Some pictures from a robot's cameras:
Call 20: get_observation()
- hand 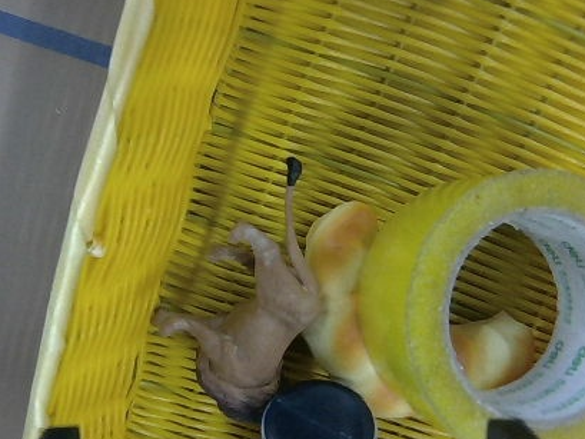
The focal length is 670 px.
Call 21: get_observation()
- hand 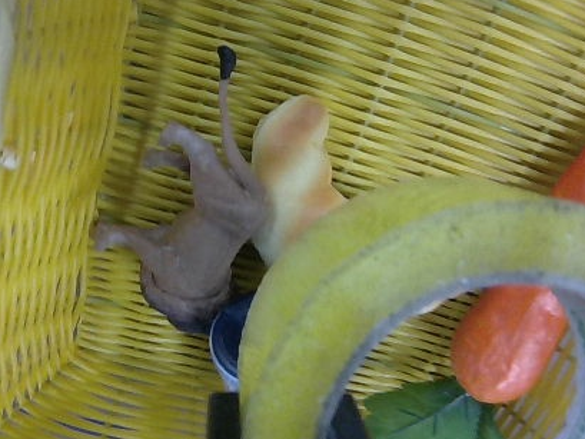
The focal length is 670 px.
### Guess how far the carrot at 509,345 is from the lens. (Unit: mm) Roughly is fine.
Approximately 296 millimetres

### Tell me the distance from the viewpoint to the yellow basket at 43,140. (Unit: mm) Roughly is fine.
Approximately 234 millimetres

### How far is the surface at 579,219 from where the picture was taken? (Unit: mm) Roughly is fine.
Approximately 143 millimetres

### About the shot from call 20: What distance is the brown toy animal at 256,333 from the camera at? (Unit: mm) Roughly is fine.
Approximately 285 millimetres

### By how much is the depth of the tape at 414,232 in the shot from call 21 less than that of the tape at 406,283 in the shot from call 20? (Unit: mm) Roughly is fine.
115 millimetres

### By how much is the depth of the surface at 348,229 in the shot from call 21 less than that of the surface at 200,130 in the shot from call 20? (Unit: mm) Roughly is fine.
144 millimetres

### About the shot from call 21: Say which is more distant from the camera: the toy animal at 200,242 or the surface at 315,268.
The toy animal at 200,242

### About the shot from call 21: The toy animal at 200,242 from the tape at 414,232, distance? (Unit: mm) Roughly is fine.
Approximately 133 millimetres

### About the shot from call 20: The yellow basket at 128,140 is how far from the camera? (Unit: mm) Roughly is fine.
Approximately 244 millimetres

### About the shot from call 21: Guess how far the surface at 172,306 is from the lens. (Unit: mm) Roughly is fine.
Approximately 274 millimetres

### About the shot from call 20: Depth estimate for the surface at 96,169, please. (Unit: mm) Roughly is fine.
Approximately 237 millimetres

